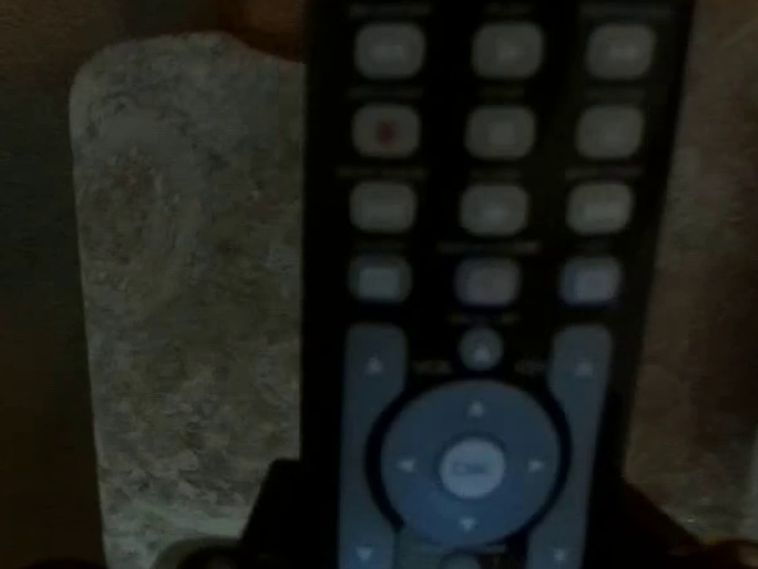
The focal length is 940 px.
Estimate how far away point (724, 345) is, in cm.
39.8
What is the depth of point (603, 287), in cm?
12.7
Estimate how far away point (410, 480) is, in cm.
13.6
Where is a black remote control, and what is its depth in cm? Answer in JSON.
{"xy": [499, 31], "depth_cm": 11.6}
